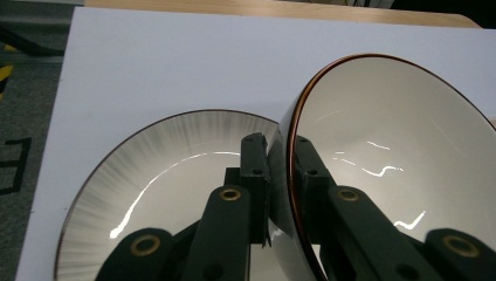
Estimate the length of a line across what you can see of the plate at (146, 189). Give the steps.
Actual span ≈ 15.0 cm
Edges: (60, 240), (263, 118)
Span in pixels = sqrt((263 - 60)^2 + (240 - 118)^2) = 237 px
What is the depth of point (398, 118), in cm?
12.2
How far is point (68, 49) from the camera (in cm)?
25.1
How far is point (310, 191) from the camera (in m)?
0.073
